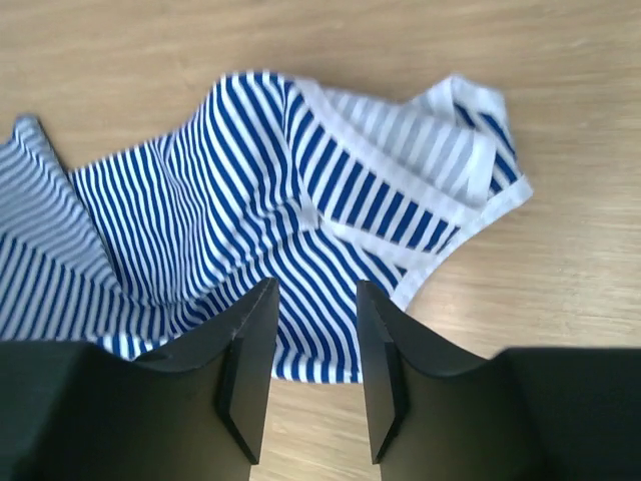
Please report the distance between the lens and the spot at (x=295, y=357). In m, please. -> About 0.271 m.
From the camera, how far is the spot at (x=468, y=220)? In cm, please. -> I'd say 20.9 cm.
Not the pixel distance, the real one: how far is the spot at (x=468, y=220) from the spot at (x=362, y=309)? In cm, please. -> Straight line: 11.2 cm.
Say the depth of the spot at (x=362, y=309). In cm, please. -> The depth is 12.4 cm.
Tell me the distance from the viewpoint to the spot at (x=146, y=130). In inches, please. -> 12.2 in or so.
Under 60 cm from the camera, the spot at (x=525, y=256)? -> Yep.
